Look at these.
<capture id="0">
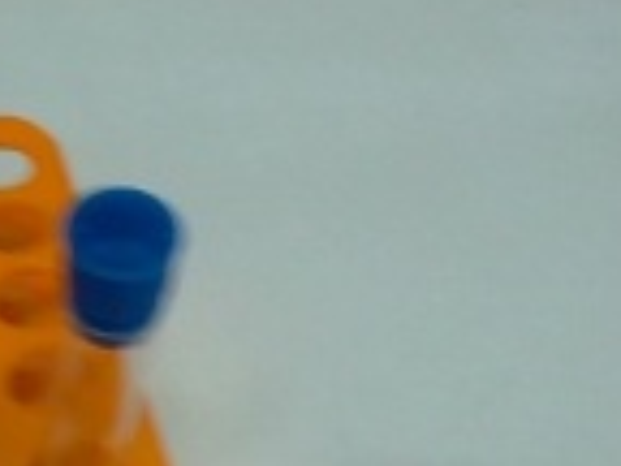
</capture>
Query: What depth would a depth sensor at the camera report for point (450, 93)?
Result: 39.9 centimeters
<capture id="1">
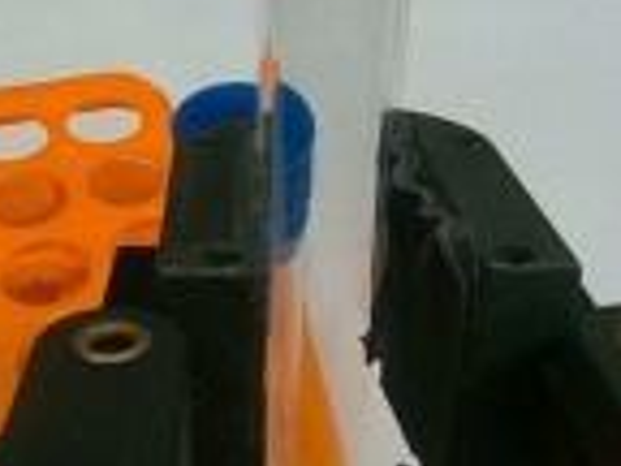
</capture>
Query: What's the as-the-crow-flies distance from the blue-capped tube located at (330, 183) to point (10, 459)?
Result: 3.4 centimeters
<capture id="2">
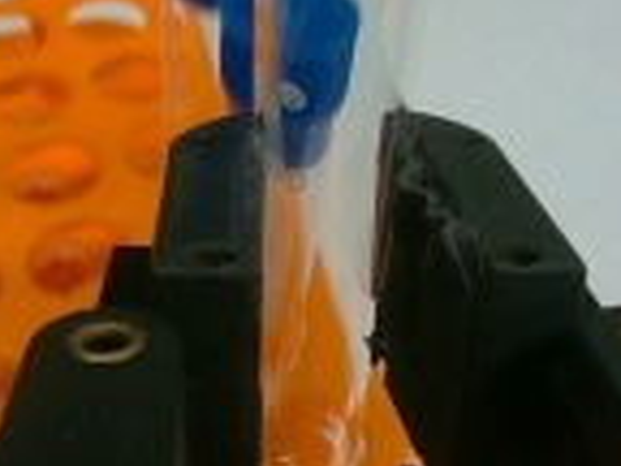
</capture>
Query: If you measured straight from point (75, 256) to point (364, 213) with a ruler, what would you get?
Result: 8.8 centimeters
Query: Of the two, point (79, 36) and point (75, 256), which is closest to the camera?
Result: point (75, 256)
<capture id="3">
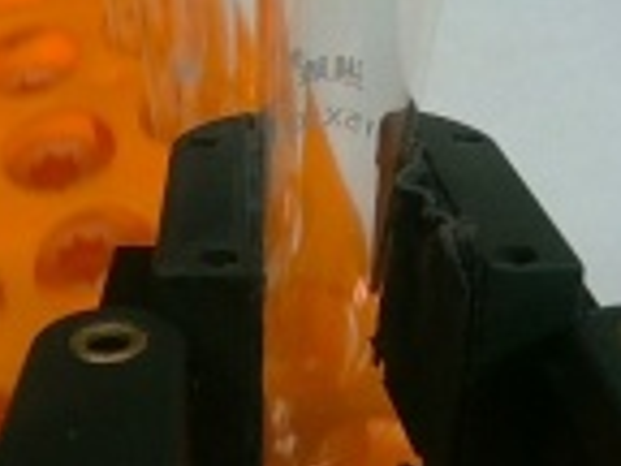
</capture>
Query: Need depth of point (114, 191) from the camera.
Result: 14.1 centimeters
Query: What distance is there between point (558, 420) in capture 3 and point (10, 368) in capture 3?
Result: 7.4 centimeters
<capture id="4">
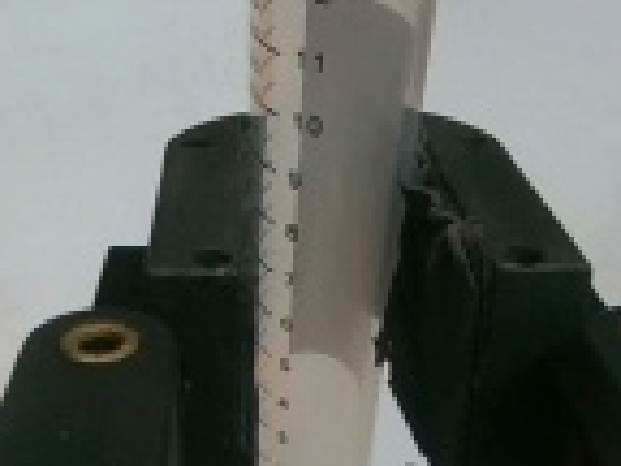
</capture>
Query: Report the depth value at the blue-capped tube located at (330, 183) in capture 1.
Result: 7.9 centimeters
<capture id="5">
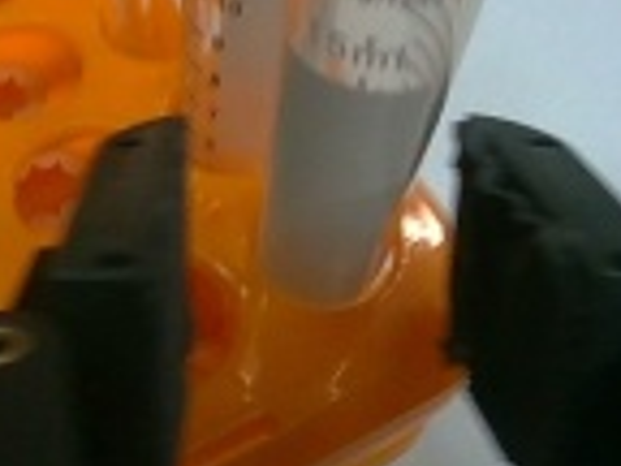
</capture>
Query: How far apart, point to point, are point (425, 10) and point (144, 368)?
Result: 3.5 centimeters
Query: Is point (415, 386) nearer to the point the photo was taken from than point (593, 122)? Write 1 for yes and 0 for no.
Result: 1
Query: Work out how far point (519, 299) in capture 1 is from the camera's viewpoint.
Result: 7.7 centimeters
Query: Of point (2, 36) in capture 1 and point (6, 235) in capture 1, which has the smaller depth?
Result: point (6, 235) in capture 1
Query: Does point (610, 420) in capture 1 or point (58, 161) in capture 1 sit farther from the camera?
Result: point (58, 161) in capture 1
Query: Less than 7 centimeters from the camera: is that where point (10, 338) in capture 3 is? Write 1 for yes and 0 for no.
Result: 0
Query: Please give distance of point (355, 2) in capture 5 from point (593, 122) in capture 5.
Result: 13.9 centimeters
